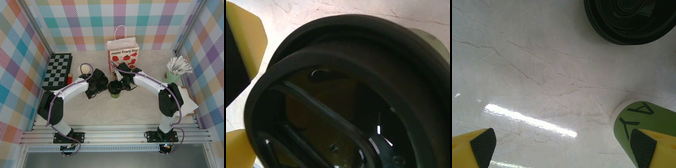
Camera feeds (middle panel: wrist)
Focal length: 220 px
offset fingertips→the black lid at (353, 117), gripper frame, all three axes Roughly 0.4 cm to the left, 2.1 cm up and 1.0 cm back.
